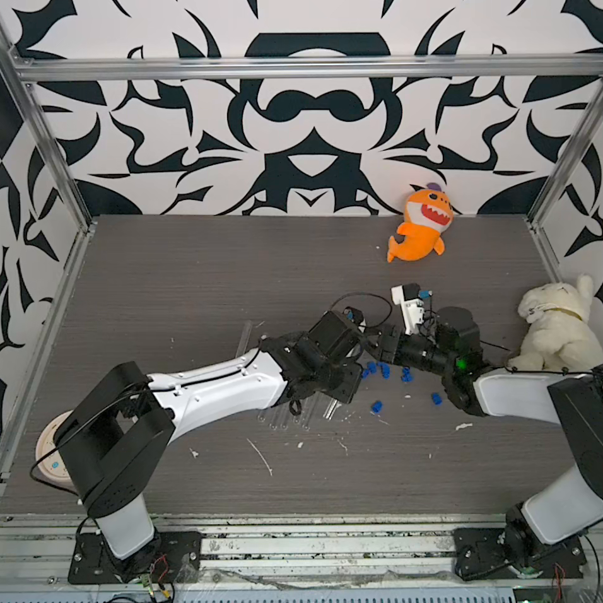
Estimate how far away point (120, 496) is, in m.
0.46
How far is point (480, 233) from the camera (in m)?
1.25
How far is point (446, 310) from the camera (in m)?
0.76
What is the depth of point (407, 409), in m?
0.92
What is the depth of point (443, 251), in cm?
117.0
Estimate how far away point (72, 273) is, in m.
1.20
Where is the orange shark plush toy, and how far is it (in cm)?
(427, 213), 114.2 cm
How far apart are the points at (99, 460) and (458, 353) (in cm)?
52.3
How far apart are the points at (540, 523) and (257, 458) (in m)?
0.45
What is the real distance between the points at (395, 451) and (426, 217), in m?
0.55
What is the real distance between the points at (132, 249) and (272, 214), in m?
0.37
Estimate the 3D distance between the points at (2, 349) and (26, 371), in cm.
10.1
